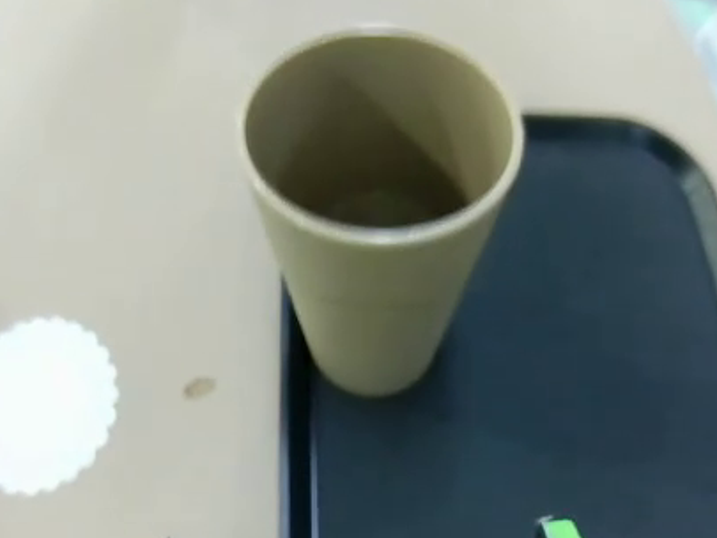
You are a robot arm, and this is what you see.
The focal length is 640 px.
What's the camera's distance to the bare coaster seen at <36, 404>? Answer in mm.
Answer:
311 mm, roughly.
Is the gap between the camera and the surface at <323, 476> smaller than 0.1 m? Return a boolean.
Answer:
false
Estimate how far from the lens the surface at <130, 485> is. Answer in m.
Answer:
It's 0.291 m away.
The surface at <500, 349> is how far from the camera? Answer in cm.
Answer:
Around 32.4 cm.
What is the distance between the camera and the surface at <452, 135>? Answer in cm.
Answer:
Close to 23.4 cm.
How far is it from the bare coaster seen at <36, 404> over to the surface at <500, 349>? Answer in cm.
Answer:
approx 24.7 cm
